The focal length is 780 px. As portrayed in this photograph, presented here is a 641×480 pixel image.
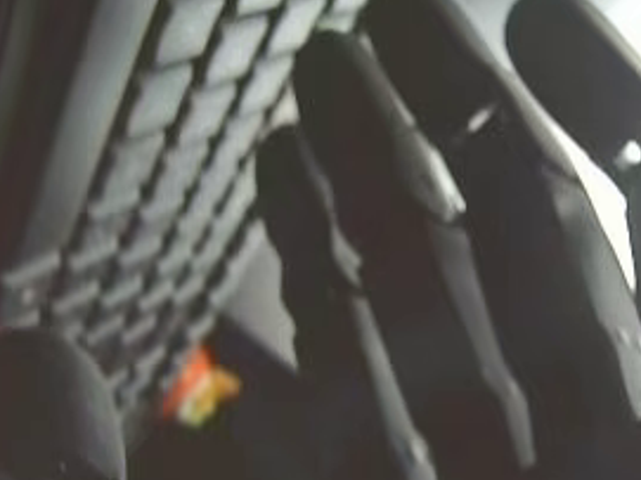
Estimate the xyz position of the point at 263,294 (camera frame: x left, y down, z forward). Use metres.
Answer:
(0.039, 0.039, 0.560)

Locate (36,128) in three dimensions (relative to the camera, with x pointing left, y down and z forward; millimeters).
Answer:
(51, -19, 158)

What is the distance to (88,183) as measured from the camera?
7.14 inches

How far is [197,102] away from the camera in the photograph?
0.191 metres

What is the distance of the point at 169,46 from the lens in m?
0.167

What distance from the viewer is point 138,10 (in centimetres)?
15.2

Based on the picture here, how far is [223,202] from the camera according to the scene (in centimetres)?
25.3

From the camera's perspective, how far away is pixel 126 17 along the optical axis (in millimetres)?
150

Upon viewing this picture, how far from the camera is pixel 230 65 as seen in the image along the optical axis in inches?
7.46

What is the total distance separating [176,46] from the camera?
16.8cm

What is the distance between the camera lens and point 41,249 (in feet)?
0.616
